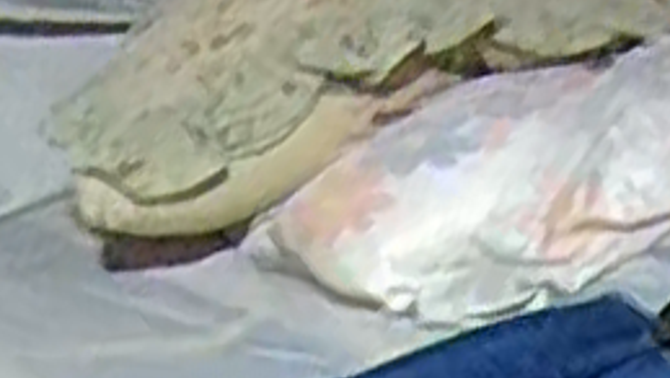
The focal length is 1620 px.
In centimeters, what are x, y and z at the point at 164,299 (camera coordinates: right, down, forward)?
(-11.6, 7.5, 109.8)

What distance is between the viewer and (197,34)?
1079mm

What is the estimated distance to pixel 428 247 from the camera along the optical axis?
0.99 metres

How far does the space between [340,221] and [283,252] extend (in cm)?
6.0

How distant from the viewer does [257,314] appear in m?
1.04

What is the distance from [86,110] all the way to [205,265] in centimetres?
13.6

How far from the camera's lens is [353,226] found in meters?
1.00

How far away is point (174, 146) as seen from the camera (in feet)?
3.37

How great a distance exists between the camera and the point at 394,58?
3.302ft

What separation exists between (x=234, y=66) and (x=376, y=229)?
0.14 m

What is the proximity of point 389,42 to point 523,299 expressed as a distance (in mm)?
205

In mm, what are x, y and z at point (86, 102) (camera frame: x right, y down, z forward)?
(-165, -57, 1084)

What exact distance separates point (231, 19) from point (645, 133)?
11.12 inches

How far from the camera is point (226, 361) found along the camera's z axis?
1.01m

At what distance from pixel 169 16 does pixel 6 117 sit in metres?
0.26

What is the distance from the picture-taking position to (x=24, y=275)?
1177mm

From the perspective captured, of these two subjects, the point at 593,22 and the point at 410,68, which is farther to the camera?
the point at 593,22

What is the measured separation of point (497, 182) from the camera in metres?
1.00

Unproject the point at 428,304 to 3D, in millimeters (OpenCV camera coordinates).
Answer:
(56, 69, 962)

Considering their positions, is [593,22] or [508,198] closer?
[508,198]
